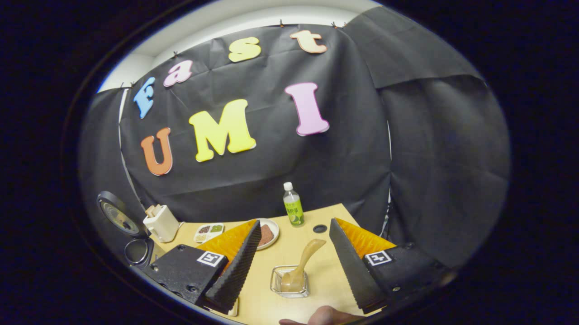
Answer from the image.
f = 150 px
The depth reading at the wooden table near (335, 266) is 30.8cm.
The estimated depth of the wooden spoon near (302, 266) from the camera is 23.9cm.
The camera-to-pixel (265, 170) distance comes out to 73.7cm.
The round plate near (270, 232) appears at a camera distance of 51.9cm.
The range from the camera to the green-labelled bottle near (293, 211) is 52.4cm.
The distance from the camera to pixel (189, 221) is 73.1cm.
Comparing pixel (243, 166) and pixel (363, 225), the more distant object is pixel (363, 225).
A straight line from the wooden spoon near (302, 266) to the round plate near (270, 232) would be 30.5cm long.
